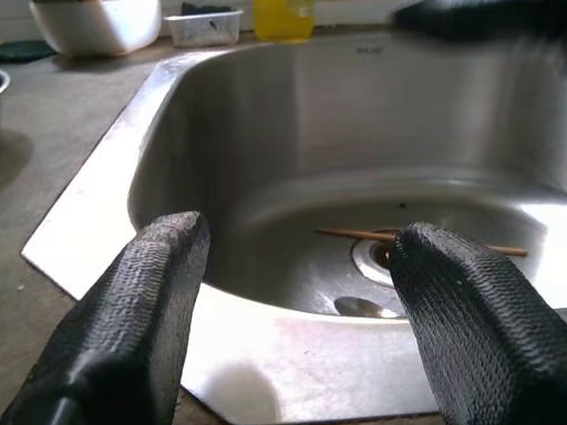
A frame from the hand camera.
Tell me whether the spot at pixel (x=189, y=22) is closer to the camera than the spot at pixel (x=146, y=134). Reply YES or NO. NO
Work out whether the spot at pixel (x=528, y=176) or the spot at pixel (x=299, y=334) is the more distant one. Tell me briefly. The spot at pixel (x=528, y=176) is the farther one.
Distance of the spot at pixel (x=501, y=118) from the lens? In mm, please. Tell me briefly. The camera is 523mm from the spot at pixel (x=501, y=118).
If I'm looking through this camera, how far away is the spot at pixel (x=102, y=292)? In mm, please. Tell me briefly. Depth: 67mm.
